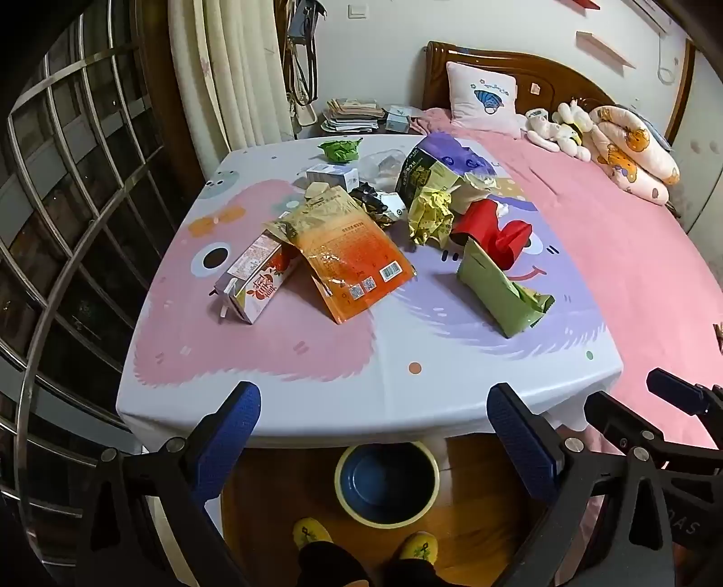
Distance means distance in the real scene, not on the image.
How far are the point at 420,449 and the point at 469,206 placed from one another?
1.744 ft

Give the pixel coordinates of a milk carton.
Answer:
(252, 283)

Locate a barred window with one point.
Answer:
[67,203]

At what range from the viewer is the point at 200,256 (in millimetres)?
361

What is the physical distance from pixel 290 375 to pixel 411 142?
60.6cm

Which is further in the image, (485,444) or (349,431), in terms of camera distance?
(485,444)

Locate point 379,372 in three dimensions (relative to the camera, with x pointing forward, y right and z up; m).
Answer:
(0.265, 0.005, -0.065)

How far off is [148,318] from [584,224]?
1129mm

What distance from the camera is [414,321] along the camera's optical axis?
0.983ft

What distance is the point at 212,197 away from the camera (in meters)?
0.464

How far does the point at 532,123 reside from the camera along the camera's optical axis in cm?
118.4

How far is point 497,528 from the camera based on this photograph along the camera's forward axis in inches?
24.62

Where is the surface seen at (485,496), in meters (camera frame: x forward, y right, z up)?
(0.703, 0.363, -0.624)

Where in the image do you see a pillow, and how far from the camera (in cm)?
[481,97], 102.3 cm

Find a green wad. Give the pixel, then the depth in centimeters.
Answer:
(341, 148), 49.9 centimeters

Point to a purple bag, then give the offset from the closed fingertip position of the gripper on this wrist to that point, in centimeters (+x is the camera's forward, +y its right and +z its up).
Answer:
(448,152), offset (33.3, 14.0, 32.9)

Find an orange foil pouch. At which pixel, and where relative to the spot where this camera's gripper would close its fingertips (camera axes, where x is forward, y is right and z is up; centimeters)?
(347, 267), offset (16.5, -2.9, 7.6)

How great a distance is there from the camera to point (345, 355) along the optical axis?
0.903 feet

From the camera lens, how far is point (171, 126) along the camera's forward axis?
0.561 m

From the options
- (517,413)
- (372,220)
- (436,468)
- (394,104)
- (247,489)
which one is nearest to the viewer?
(517,413)

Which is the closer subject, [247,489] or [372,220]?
[372,220]

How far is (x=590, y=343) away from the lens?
0.283 meters

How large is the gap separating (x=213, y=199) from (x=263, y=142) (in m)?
0.538
